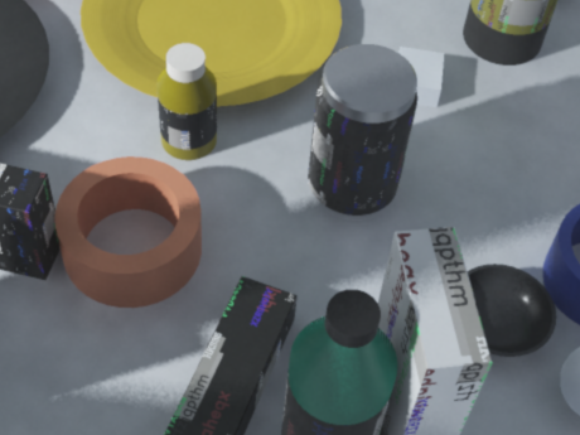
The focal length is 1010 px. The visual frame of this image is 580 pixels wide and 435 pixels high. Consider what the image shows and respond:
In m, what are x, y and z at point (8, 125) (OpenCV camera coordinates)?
(-0.235, -0.077, 0.837)

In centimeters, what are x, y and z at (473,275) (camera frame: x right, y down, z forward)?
(14.1, 4.4, 77.4)

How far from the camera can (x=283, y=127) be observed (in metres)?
0.88

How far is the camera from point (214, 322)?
2.497 feet

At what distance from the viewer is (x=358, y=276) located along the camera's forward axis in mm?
791

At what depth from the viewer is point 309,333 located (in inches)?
23.25

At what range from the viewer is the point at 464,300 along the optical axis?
578mm

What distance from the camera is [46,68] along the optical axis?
876 millimetres

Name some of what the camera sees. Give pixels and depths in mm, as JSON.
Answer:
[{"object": "jar", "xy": [361, 129], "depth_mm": 734}]

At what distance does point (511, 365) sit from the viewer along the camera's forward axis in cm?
75.3

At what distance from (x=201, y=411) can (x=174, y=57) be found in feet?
0.91

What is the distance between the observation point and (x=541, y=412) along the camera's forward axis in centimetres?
73.2
